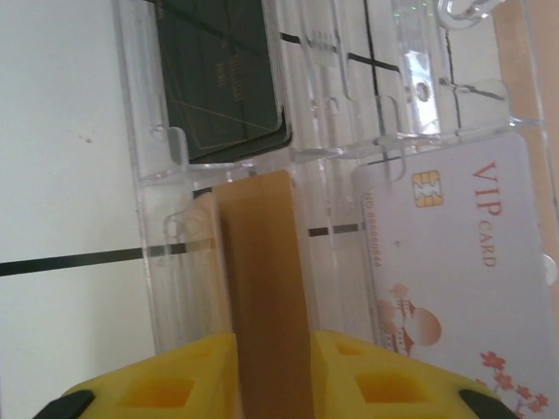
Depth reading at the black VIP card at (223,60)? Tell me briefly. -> About 4.9 in.
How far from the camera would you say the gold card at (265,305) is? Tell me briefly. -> 4.7 in.
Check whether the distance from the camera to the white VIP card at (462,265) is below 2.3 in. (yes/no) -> no
